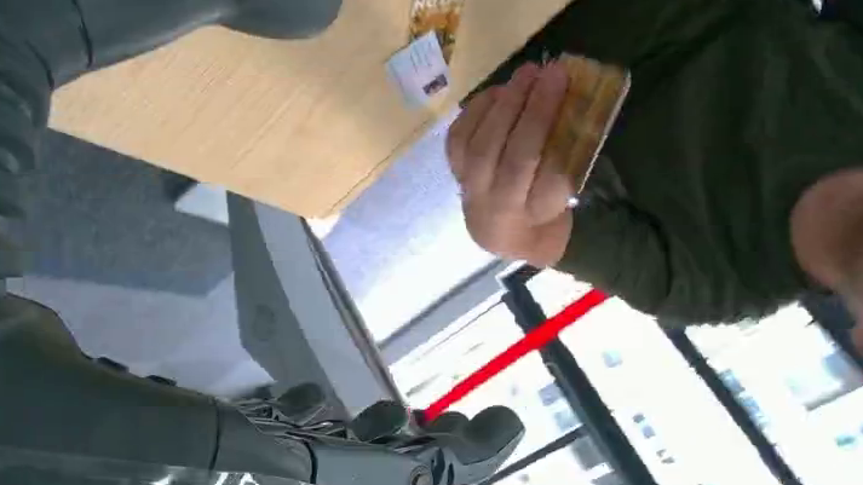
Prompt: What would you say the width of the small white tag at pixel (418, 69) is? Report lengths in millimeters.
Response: Approximately 50 mm.

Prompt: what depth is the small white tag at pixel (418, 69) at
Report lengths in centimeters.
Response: Approximately 49.3 cm.

